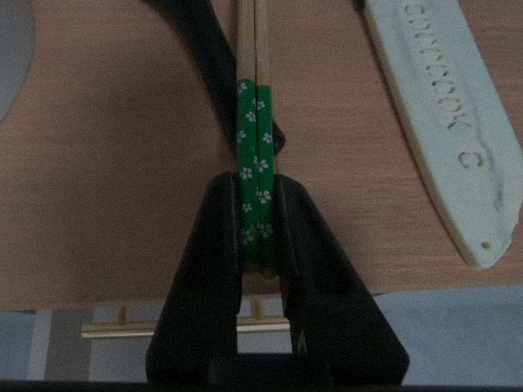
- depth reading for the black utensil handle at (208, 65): 14 centimeters
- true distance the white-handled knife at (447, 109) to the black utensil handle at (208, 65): 9 centimeters
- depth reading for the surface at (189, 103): 15 centimeters
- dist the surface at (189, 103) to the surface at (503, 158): 12 centimeters
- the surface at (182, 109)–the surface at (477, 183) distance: 11 centimeters
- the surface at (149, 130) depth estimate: 14 centimeters
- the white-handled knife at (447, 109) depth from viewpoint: 14 centimeters
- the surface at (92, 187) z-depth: 13 centimeters
